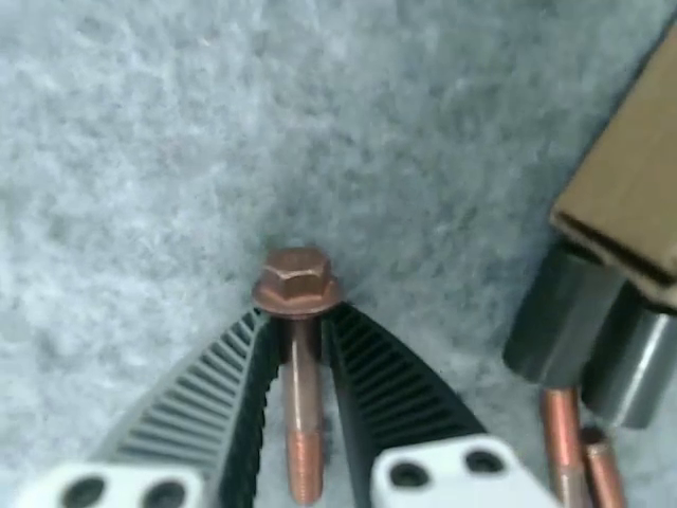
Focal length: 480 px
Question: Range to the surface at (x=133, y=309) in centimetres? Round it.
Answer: 13

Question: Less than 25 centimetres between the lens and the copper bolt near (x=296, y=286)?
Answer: Yes.

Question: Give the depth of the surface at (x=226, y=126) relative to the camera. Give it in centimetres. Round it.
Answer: 11

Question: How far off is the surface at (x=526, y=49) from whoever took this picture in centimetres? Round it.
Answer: 11

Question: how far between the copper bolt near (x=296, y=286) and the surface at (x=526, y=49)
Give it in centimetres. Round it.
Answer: 8

